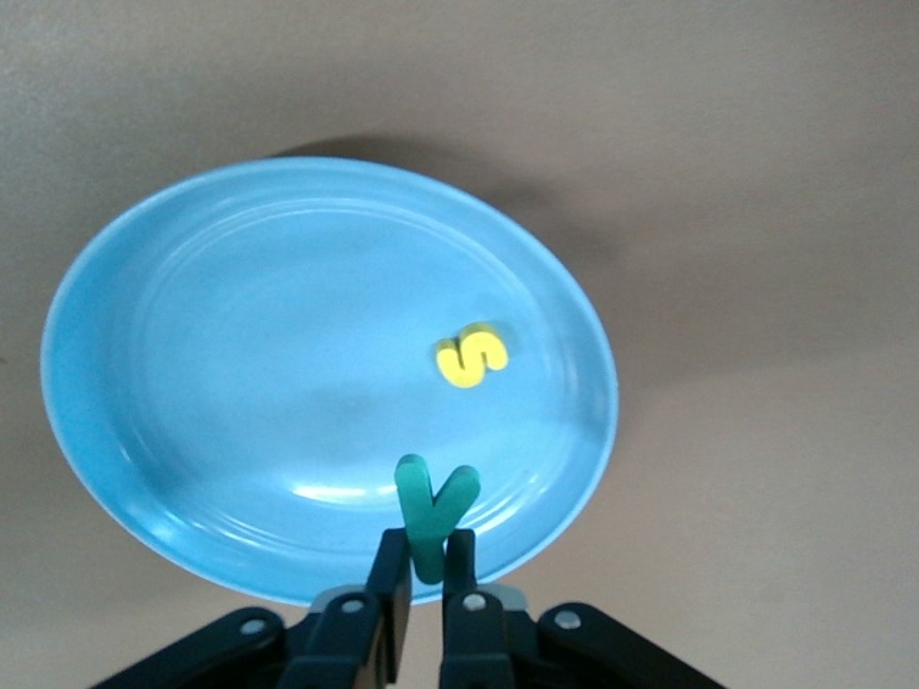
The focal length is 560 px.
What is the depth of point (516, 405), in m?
0.219
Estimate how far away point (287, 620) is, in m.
0.294
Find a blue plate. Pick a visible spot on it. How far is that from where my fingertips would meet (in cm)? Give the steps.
Where the fingertips would meet: pixel (429, 561), depth ≈ 16.4 cm
Blue plate: pixel (240, 376), depth ≈ 21.0 cm
Forward = object depth - fingertip depth = 21.0 - 16.4 = 4.6 cm
Right of the fingertips ≈ -7.4 cm
Down from the fingertips ≈ -5.2 cm
Straight-line distance = √(forward² + right² + down²) = √(4.6² + (-7.4)² + (-5.2)²) = 10.1 cm
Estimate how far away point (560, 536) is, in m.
0.269
